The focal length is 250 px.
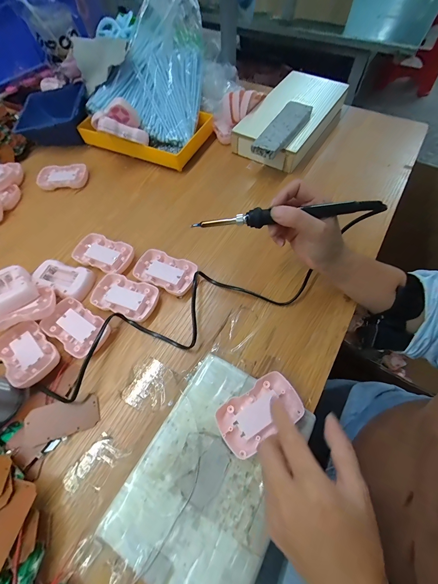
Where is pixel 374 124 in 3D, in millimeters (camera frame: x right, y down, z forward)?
(360, -388, 587)

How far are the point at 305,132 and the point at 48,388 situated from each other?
0.564 m

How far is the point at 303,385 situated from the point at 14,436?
328 mm

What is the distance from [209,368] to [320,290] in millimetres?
188

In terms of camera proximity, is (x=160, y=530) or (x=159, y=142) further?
(x=159, y=142)

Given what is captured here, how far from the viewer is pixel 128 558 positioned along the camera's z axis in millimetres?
229

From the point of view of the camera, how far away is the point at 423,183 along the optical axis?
788 mm

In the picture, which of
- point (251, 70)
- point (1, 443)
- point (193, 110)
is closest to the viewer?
point (1, 443)

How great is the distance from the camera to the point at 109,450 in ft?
0.899

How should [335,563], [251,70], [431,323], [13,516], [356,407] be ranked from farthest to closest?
1. [251,70]
2. [356,407]
3. [431,323]
4. [13,516]
5. [335,563]

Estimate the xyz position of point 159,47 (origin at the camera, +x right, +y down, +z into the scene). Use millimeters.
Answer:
(-111, -457, 473)

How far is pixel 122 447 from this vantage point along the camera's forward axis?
0.274 meters

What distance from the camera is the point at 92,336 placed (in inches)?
12.76

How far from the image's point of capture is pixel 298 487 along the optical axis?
0.192 metres

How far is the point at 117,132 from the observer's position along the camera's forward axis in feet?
1.468

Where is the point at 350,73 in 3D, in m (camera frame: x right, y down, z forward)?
(0.397, -0.659, 0.765)

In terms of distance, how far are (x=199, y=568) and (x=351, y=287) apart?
0.325 meters

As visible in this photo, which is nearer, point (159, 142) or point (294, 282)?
point (294, 282)

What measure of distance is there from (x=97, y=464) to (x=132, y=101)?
0.604m

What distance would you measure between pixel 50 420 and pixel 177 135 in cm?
49.5

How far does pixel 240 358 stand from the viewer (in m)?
0.316

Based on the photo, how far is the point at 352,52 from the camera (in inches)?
27.35

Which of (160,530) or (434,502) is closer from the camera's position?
(434,502)
